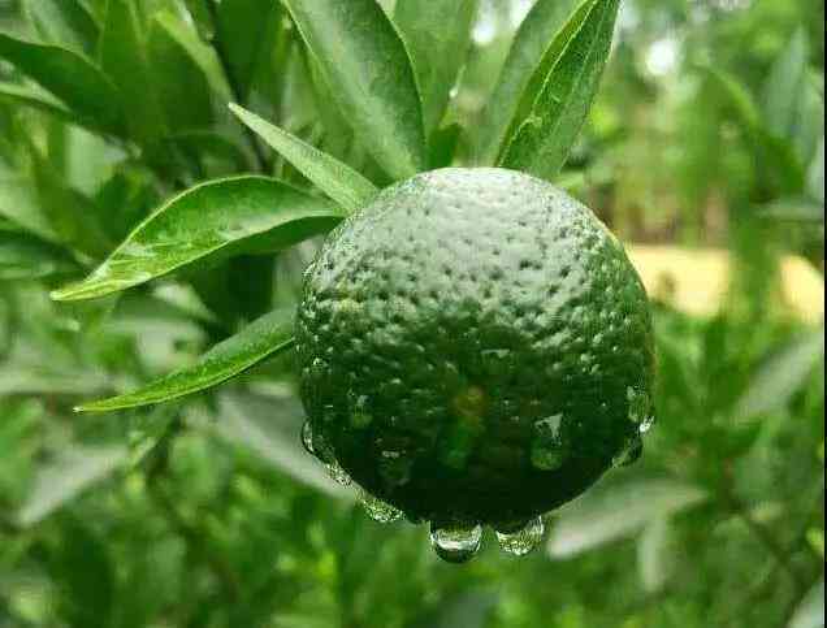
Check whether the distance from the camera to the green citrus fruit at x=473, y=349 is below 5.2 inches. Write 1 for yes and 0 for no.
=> 0
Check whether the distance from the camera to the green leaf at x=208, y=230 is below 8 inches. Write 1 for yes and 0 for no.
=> 0
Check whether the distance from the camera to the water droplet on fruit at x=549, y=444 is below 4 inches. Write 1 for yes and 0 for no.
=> 0
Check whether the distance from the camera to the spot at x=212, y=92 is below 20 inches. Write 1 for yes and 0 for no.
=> 1
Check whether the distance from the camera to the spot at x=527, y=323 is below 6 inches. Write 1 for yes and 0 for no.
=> 0
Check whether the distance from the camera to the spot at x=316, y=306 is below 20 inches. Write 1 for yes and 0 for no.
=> 1
